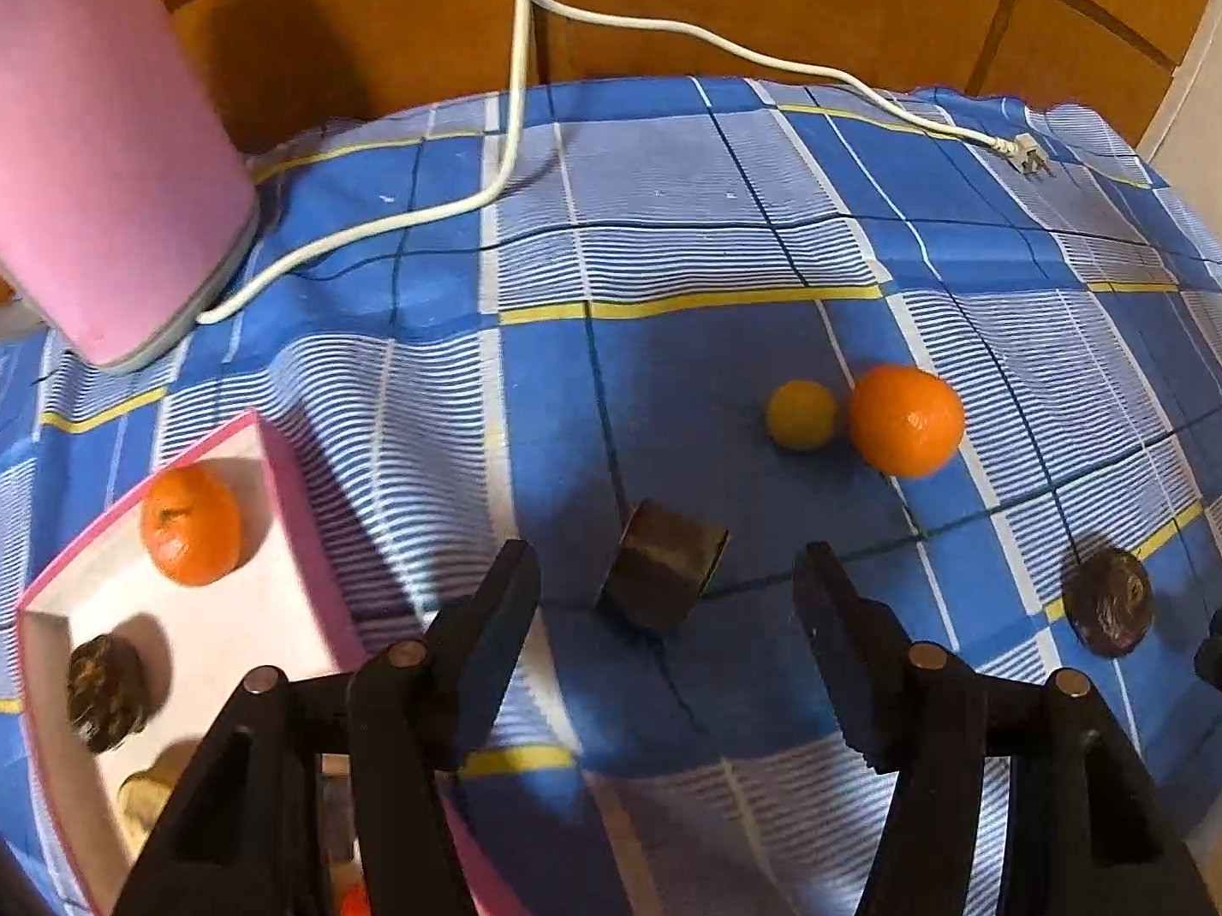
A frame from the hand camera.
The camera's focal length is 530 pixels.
I'm wondering whether the small yellow fruit at (801, 416) is less wide than 0.44 inches.
(1) Yes (2) No
2
Which would the camera see as farther away: the pink-rimmed tray at (304, 550) or the blue cloth at (669, 226)?
(1) the pink-rimmed tray (2) the blue cloth
2
Along the viewing direction, how far away is the small yellow fruit at (801, 416)?
(1) 19.5 inches (2) 33.8 inches (3) 11.2 inches (4) 6.4 inches
4
